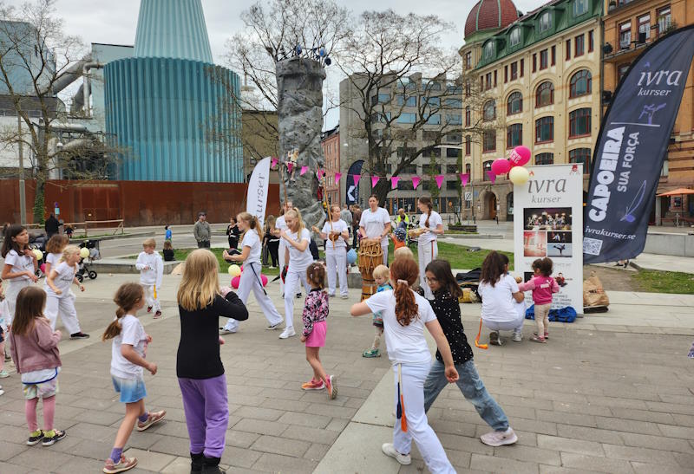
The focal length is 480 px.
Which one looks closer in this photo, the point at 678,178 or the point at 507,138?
the point at 678,178

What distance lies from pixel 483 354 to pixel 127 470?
4.47 metres

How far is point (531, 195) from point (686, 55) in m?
3.48

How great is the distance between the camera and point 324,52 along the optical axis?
62.3 ft

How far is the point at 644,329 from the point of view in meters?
7.55

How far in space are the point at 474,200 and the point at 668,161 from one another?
22.1 metres

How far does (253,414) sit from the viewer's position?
468cm

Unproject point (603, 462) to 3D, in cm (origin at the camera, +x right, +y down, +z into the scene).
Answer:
(197, 173, 369)

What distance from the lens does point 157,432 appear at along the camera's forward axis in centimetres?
436

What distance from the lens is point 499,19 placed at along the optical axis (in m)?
53.3

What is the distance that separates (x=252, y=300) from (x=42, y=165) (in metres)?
27.0

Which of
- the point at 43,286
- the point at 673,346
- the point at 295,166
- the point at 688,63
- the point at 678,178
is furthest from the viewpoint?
the point at 678,178

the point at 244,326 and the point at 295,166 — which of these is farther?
the point at 295,166

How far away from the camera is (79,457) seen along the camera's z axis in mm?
3963

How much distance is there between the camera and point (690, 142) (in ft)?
114

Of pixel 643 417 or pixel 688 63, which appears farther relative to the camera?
pixel 688 63

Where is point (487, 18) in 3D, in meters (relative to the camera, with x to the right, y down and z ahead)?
(15.62, -24.37, 53.56)

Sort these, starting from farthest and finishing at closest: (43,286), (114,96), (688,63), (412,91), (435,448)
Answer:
1. (114,96)
2. (412,91)
3. (43,286)
4. (688,63)
5. (435,448)

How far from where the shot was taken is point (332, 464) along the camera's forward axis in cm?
373

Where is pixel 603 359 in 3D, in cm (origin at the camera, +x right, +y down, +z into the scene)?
(330, 157, 618)

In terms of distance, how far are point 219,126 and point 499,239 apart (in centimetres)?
2304

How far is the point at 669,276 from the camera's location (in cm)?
1253

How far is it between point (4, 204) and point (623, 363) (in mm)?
41069
